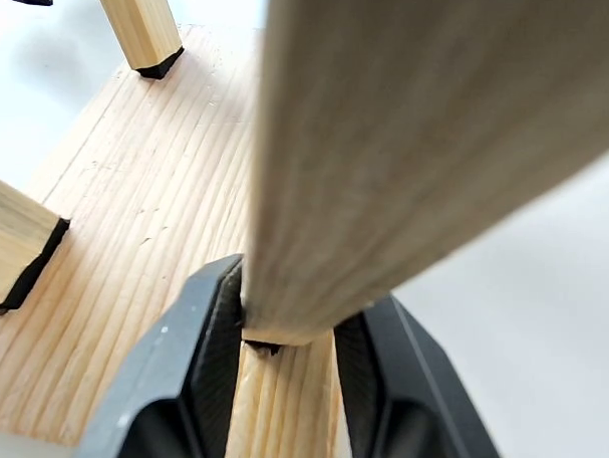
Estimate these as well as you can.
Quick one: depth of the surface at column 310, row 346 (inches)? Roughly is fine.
5 inches
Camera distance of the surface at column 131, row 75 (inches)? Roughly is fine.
9 inches
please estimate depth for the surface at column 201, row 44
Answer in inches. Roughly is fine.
10 inches
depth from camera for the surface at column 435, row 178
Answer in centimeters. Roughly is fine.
4 centimeters
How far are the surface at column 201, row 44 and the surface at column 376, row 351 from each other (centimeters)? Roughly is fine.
27 centimeters
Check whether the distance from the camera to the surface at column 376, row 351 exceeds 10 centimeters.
no
